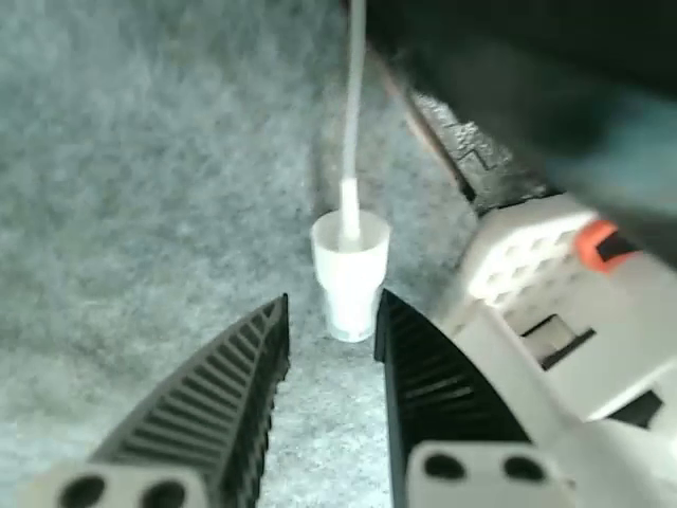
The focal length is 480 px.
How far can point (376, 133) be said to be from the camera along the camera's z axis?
0.444 feet

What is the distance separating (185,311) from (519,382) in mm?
109

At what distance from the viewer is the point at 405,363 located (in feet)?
0.342

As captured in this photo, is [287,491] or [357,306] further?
[287,491]

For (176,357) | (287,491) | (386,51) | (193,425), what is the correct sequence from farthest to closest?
1. (287,491)
2. (176,357)
3. (386,51)
4. (193,425)

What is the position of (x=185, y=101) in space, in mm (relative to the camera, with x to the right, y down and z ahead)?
(-38, -39, 120)

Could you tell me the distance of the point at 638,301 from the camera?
0.139m

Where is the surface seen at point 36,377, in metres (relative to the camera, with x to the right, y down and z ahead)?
(-0.101, 0.040, 0.161)

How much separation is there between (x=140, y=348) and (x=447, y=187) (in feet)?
0.380

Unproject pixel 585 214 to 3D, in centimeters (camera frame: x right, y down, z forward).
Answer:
(7.4, -1.3, 14.2)

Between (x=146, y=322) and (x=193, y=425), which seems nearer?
(x=193, y=425)

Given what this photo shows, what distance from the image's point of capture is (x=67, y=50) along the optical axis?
10.9cm

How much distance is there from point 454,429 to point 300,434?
137 millimetres

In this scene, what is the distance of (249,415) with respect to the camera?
0.096 meters

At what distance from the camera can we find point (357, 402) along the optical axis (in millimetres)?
204

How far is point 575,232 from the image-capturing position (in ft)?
0.478

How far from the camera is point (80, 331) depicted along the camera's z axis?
0.154 meters

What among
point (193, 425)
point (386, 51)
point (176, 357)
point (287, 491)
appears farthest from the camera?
point (287, 491)

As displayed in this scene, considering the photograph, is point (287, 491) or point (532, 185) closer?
point (532, 185)

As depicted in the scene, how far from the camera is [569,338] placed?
0.507 ft

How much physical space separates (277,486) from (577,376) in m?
0.149

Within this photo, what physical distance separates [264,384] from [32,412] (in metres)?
0.112
